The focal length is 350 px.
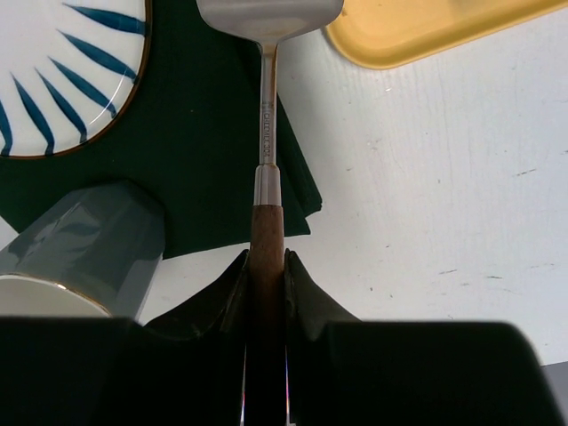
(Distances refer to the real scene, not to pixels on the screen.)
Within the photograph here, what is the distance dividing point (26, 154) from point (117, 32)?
10.5cm

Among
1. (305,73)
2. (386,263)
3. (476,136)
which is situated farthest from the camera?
(386,263)

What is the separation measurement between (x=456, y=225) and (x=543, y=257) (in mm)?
92

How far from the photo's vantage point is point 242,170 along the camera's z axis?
23.1cm

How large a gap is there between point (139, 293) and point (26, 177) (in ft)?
0.43

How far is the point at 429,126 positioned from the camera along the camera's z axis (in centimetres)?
23.4

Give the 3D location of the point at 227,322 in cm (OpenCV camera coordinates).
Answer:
(-1.3, 2.4, 7.6)

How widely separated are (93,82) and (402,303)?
0.31 metres

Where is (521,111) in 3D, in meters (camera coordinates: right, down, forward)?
(0.156, -0.067, 0.227)

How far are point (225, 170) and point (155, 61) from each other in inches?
2.97

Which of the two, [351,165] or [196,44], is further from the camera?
[351,165]

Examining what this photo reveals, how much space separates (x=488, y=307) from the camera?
1.098ft

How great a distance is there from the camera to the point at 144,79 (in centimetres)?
20.3

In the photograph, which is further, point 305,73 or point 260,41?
point 305,73

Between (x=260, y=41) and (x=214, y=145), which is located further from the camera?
(x=214, y=145)

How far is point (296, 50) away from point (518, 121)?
0.15m

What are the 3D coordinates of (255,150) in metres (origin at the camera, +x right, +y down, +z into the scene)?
(-0.018, -0.039, 0.222)

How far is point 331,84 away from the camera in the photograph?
0.722 feet

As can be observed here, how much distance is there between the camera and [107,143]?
22.9 centimetres

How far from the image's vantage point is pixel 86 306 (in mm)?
166

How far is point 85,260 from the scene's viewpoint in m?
0.17

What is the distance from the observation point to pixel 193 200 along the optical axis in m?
0.25

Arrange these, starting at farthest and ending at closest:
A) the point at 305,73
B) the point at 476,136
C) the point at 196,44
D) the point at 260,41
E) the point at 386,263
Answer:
the point at 386,263 > the point at 476,136 > the point at 305,73 > the point at 196,44 > the point at 260,41
